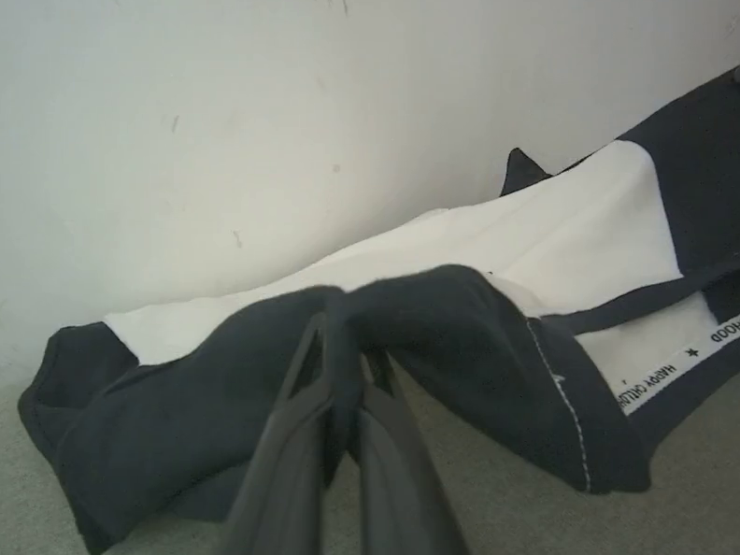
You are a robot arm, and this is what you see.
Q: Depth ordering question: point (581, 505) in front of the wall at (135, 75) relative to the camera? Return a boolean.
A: True
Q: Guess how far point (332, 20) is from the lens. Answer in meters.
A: 0.411 m.
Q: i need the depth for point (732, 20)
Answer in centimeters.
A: 70.4 cm.
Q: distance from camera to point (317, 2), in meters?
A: 0.397 m.
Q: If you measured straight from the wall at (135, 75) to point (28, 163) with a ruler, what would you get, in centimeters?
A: 11.0 cm.
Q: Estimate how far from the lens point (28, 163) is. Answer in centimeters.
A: 34.8 cm.
